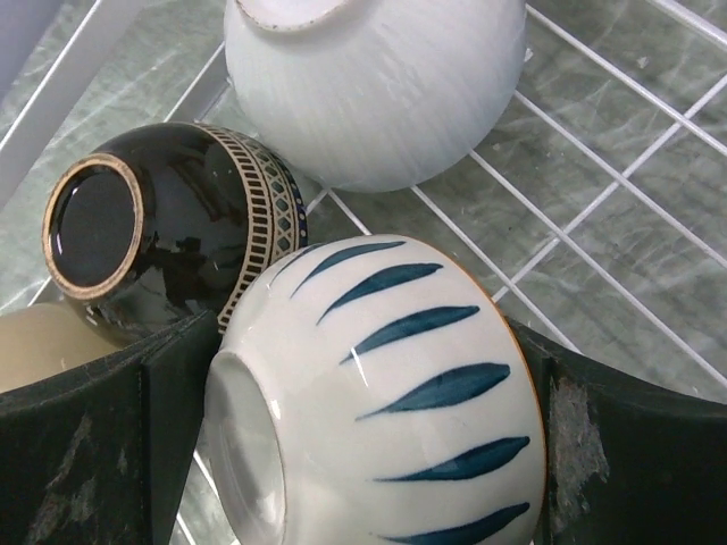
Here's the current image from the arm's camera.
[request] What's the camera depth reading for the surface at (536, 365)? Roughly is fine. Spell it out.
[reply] Eleven centimetres.
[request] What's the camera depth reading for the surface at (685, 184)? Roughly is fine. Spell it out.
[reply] Eighteen centimetres.
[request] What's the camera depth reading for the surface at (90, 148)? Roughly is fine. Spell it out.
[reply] Thirty-two centimetres.
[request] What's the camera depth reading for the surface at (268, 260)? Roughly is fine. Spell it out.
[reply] Sixteen centimetres.
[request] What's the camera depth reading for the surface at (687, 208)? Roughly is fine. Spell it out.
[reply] Eighteen centimetres.
